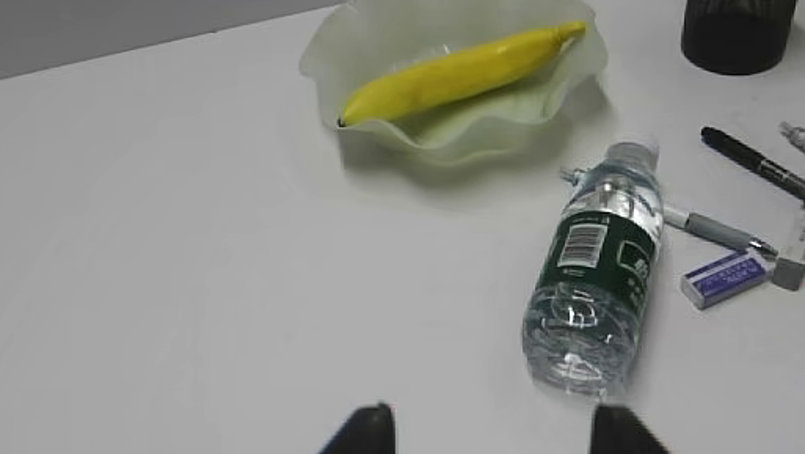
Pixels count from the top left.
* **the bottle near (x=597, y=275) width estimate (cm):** 5.7
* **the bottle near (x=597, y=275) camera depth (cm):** 38.6
